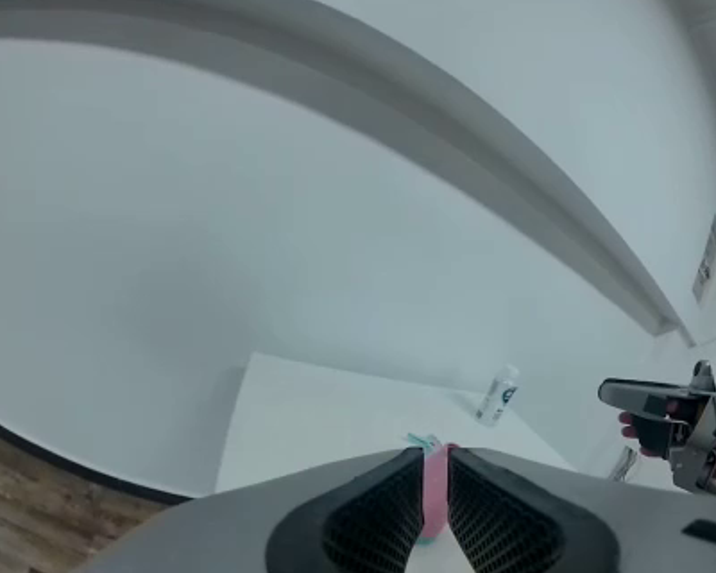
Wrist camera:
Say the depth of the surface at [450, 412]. approximately 65.0 cm
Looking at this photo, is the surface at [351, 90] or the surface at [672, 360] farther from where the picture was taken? the surface at [672, 360]
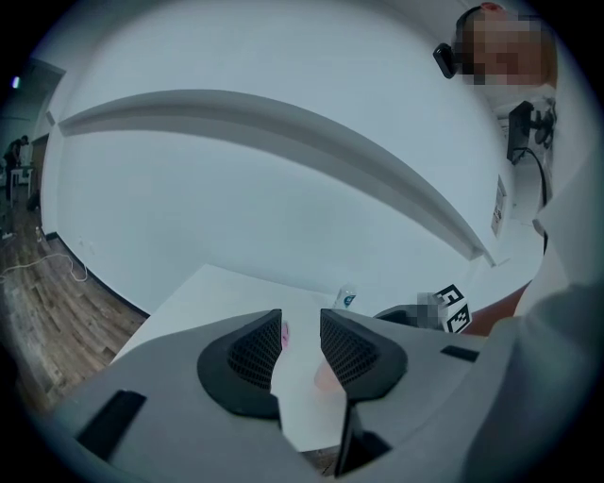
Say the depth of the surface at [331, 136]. approximately 53.0 cm
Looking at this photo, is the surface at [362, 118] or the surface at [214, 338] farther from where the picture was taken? the surface at [362, 118]
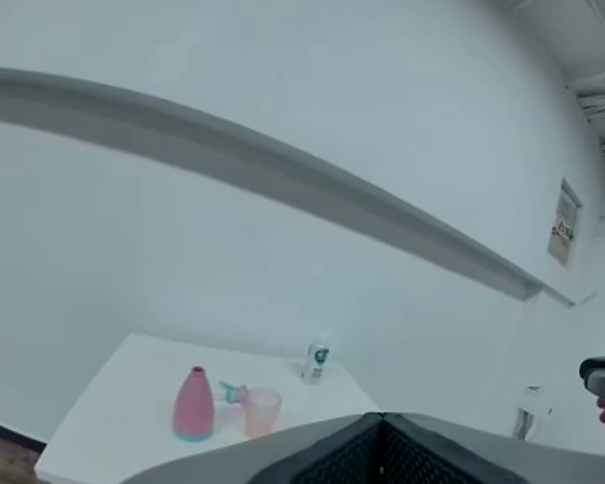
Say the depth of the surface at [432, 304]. approximately 113.1 cm
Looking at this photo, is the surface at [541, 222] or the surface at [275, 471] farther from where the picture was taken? the surface at [541, 222]
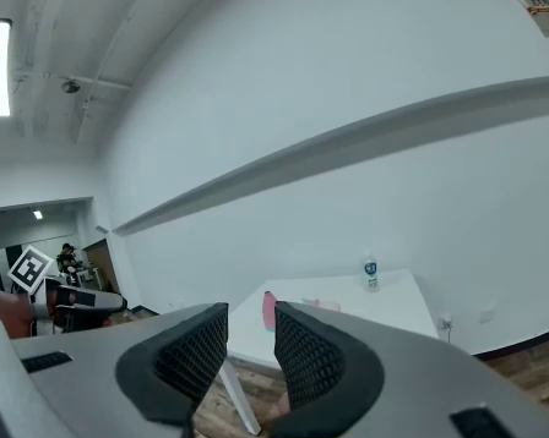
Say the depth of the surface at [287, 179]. approximately 107.9 cm
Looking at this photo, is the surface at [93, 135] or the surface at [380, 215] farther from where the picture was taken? the surface at [93, 135]
